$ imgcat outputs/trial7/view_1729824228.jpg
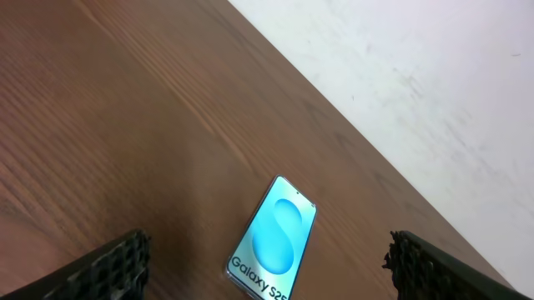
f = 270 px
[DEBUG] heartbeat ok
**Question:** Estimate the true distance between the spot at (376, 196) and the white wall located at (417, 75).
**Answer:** The vector from the spot at (376, 196) to the white wall located at (417, 75) has a length of 257 mm.

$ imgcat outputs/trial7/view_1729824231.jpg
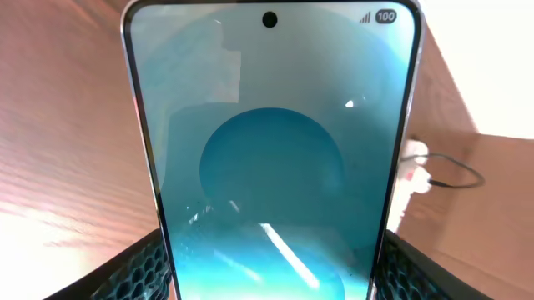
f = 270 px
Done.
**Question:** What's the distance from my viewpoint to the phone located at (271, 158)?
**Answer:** Along the camera's viewing axis, the phone located at (271, 158) is 74 mm out.

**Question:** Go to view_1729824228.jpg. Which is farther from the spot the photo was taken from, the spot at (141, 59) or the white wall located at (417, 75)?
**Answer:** Between the white wall located at (417, 75) and the spot at (141, 59), the one that lies farther from the camera is the white wall located at (417, 75).

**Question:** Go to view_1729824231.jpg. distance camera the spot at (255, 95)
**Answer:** The range from the camera to the spot at (255, 95) is 68 mm.

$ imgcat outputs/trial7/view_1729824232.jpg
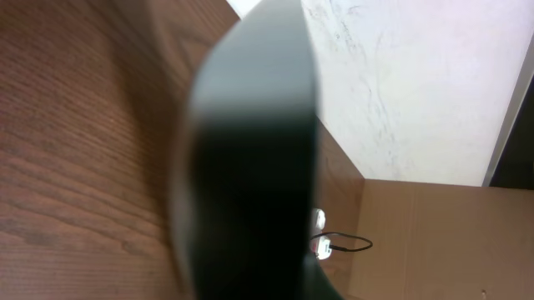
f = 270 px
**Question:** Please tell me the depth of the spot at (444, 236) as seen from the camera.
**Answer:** The spot at (444, 236) appears at a camera distance of 829 mm.

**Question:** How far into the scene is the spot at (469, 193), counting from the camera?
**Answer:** Looking through the camera, the spot at (469, 193) is about 838 mm away.

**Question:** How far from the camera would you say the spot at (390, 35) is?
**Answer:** The z-distance from the camera to the spot at (390, 35) is 393 mm.

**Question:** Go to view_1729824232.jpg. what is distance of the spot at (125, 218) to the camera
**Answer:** The z-distance from the camera to the spot at (125, 218) is 278 mm.

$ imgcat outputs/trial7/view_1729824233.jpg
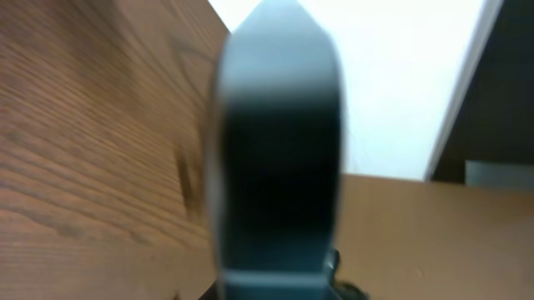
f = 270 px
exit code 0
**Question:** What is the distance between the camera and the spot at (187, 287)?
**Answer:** The distance from the camera to the spot at (187, 287) is 419 mm.

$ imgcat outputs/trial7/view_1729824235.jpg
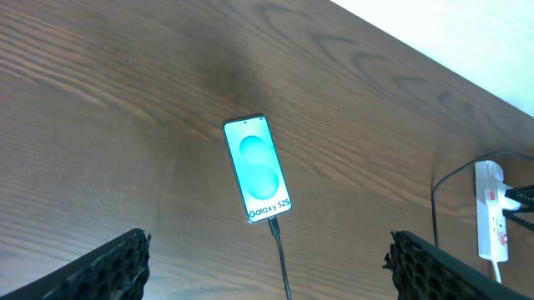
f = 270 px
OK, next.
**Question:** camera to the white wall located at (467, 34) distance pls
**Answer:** In this image, the depth of the white wall located at (467, 34) is roughly 546 mm.

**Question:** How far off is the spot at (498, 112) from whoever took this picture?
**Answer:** The picture puts the spot at (498, 112) at a depth of 689 mm.

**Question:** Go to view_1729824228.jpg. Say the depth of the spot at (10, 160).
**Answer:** The spot at (10, 160) sits 184 mm from the camera.

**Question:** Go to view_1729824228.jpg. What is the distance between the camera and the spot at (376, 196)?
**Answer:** The spot at (376, 196) is at a depth of 488 mm.

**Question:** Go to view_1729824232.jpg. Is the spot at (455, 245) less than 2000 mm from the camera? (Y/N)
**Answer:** Y

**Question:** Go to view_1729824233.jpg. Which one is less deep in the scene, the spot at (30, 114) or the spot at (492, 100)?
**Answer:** For the spot at (30, 114) versus the spot at (492, 100), closer to the camera is the spot at (30, 114).

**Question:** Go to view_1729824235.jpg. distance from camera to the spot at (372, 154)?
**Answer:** The camera's distance to the spot at (372, 154) comes out to 490 mm.

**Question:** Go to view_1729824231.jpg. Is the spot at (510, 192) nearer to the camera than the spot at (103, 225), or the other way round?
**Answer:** From the camera's viewpoint, the closer of the spot at (103, 225) and the spot at (510, 192) is the spot at (103, 225).

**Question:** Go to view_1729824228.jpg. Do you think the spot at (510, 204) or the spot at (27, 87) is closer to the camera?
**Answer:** From the camera's viewpoint, the closer of the spot at (510, 204) and the spot at (27, 87) is the spot at (27, 87).

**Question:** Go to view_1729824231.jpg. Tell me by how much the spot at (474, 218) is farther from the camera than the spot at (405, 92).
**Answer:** The range offset of the spot at (474, 218) beyond the spot at (405, 92) is 755 mm.

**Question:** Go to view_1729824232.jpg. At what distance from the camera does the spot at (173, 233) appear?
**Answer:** Along the camera's viewing axis, the spot at (173, 233) is 329 mm out.

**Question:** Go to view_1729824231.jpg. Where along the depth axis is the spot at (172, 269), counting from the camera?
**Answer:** Looking through the camera, the spot at (172, 269) is about 91 mm away.

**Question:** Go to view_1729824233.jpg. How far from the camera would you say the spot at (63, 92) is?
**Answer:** The z-distance from the camera to the spot at (63, 92) is 242 mm.

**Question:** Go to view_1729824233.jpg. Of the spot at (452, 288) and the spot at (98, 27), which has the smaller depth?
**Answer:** For the spot at (452, 288) versus the spot at (98, 27), closer to the camera is the spot at (98, 27).

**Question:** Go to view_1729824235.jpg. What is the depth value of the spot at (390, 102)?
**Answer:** The depth of the spot at (390, 102) is 538 mm.

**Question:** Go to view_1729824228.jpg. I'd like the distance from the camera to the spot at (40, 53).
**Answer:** Looking through the camera, the spot at (40, 53) is about 242 mm away.

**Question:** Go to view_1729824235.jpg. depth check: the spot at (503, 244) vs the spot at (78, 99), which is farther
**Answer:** Of the two, the spot at (503, 244) and the spot at (78, 99), the farther is the spot at (503, 244).

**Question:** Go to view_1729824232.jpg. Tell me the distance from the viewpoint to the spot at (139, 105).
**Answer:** The spot at (139, 105) appears at a camera distance of 286 mm.

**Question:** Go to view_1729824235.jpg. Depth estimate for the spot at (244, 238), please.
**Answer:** In camera coordinates, the spot at (244, 238) has a depth of 369 mm.

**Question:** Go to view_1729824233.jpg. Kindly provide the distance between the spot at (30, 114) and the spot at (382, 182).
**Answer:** The spot at (30, 114) and the spot at (382, 182) sit about 1040 mm from each other.

